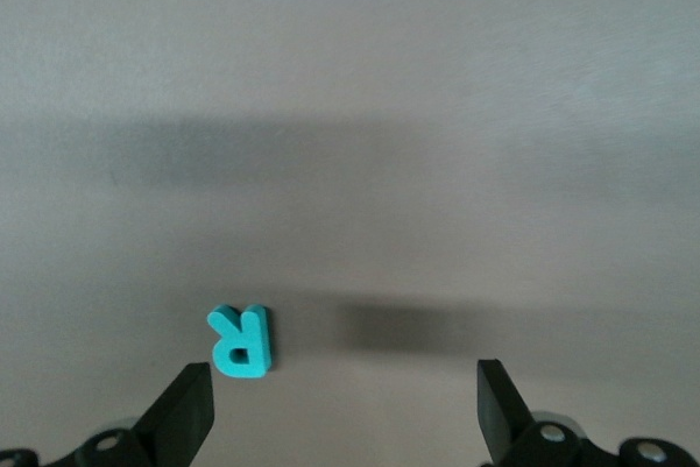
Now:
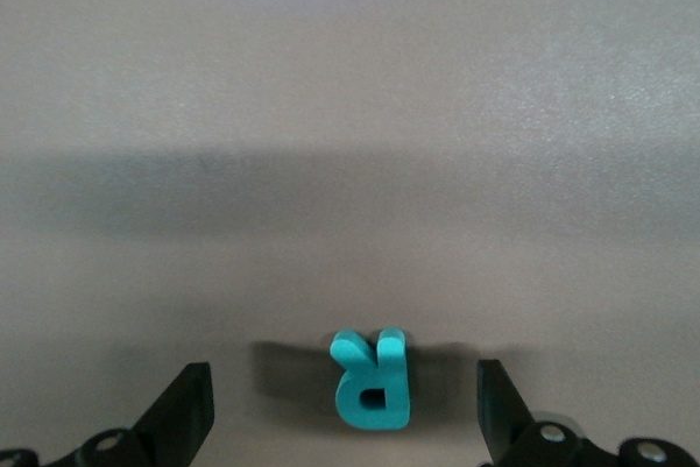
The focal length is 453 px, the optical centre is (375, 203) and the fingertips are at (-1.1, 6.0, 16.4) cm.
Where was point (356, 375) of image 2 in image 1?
[226, 338]
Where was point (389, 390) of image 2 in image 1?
[251, 350]
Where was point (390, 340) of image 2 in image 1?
[250, 313]
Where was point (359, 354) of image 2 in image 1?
[228, 323]
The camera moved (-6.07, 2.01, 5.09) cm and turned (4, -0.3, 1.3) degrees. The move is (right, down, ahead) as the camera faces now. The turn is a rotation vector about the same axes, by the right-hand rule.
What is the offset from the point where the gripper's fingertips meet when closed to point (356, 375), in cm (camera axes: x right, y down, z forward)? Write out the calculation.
Match in image 1: (226, 338)
Lens distortion: small
Corrected for the turn = (226, 338) rotated by (-4, 0.3, -1.3) degrees = (229, 376)
Disparity in x = 229 − 356 = -127 px
Pixels from centre = 229 − 375 = -146 px
Depth = (focal length × move right − pixels from centre × move ahead) ÷ disparity = (453 × (-6.07) − (-146) × 5.09) ÷ (-127) = (-2749.71 − (-743.14)) ÷ (-127) = -2006.57 ÷ (-127) = 15.8 cm
Right of the camera = (x − centre x) × depth ÷ focal length = (356 − 375) × 15.8 ÷ 453 = -0.7 cm
Down from the camera = (y − centre y) × depth ÷ focal length = (375 − 203) × 15.8 ÷ 453 = 6.0 cm
Offset = (right, down, depth) − fingertips = (-0.7, 6.0, 15.8) − (-1.1, 6.0, 16.4) = (0.4, 0.0, -0.6) cm
If I closed now, would that point be between the fingertips? yes
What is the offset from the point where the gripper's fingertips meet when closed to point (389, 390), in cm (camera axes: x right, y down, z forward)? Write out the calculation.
Match in image 1: (251, 350)
Lens distortion: small
Corrected for the turn = (251, 350) rotated by (-4, 0.3, -1.3) degrees = (254, 388)
Disparity in x = 254 − 389 = -135 px
Pixels from centre = 254 − 375 = -121 px
Depth = (focal length × move right − pixels from centre × move ahead) ÷ disparity = (453 × (-6.07) − (-121) × 5.09) ÷ (-135) = (-2749.71 − (-615.89)) ÷ (-135) = -2133.82 ÷ (-135) = 15.8 cm
Right of the camera = (x − centre x) × depth ÷ focal length = (389 − 375) × 15.8 ÷ 453 = 0.5 cm
Down from the camera = (y − centre y) × depth ÷ focal length = (390 − 203) × 15.8 ÷ 453 = 6.5 cm
Offset = (right, down, depth) − fingertips = (0.5, 6.5, 15.8) − (-1.1, 6.0, 16.4) = (1.6, 0.5, -0.6) cm
If I closed now, would that point be between the fingertips? yes
